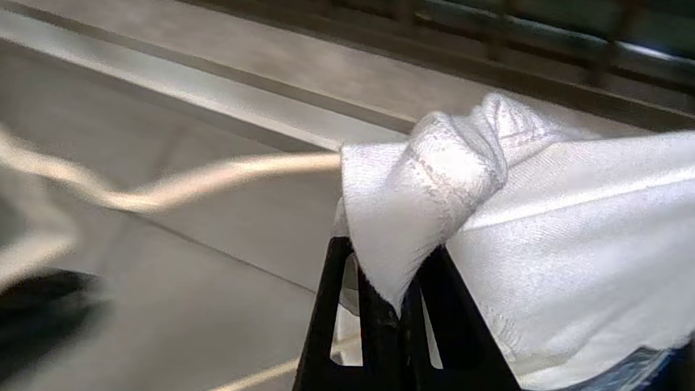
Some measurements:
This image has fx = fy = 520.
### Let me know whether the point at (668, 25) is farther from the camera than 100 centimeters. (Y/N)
N

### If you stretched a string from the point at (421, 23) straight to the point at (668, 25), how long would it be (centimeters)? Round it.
about 30 centimeters

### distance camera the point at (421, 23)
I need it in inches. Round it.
about 30 inches

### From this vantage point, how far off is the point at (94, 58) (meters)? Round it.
about 1.15 meters

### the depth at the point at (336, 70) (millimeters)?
about 806 millimeters

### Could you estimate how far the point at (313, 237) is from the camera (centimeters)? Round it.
about 100 centimeters

